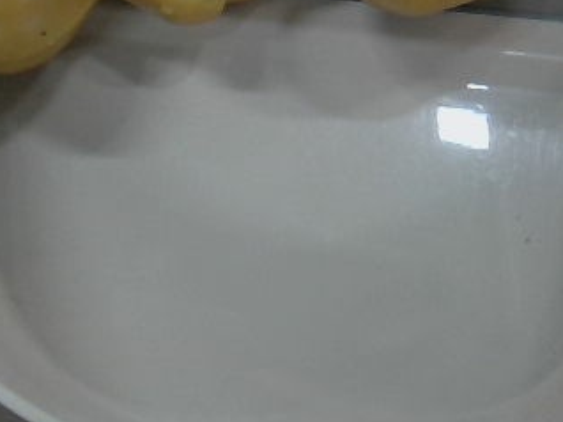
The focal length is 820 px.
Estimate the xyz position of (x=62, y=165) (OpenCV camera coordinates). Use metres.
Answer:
(-0.068, -0.014, 0.254)

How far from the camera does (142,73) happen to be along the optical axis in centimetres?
26.7

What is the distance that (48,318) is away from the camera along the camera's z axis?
0.781ft

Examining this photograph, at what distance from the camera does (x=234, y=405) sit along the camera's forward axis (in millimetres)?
234

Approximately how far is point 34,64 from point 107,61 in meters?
0.03

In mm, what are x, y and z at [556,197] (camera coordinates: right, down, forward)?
(87, -4, 265)

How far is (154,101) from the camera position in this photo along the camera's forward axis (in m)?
0.26

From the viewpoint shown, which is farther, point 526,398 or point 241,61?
point 241,61

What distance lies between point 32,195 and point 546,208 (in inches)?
6.29

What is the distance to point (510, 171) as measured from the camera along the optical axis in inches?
10.50

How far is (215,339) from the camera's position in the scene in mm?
240

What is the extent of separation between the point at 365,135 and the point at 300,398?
3.41 inches

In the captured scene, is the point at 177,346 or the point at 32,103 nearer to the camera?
the point at 177,346

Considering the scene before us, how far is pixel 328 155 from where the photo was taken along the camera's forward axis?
10.38 inches

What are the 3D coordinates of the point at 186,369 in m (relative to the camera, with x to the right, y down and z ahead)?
(-0.028, 0.046, 0.237)

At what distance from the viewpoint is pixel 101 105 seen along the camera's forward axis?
26.2 centimetres

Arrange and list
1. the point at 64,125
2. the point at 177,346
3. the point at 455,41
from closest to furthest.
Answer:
the point at 177,346 < the point at 64,125 < the point at 455,41

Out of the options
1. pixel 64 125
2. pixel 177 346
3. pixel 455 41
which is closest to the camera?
pixel 177 346

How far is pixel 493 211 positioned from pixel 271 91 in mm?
80

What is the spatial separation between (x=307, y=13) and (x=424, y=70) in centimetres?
4.3

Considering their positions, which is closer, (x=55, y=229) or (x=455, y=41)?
(x=55, y=229)

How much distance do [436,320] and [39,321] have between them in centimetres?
11.8

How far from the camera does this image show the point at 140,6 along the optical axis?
0.25m
